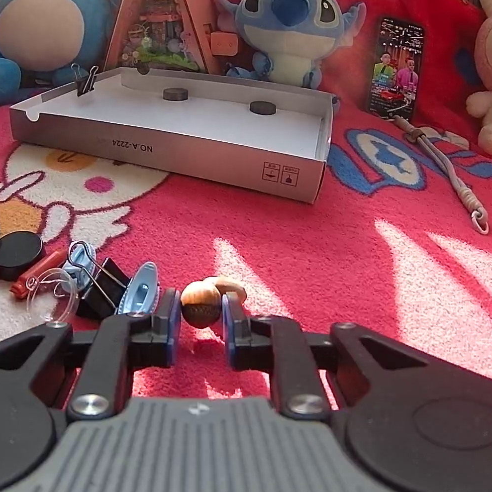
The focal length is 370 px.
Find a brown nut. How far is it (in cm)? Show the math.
Pixel: (200, 299)
Opposite edges: (200, 281), (200, 328)
Size in the image = 328 - 281 = 47 px
True size: about 1.8 cm
Distance = focal length * true size / size in the image = 370 * 1.8 / 47 = 14.2 cm
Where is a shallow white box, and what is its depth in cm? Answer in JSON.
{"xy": [125, 113], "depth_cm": 41.5}
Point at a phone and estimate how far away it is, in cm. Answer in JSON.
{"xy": [399, 48], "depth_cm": 46.4}
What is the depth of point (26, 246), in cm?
19.7
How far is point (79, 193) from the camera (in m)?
0.265
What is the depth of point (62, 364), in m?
0.077
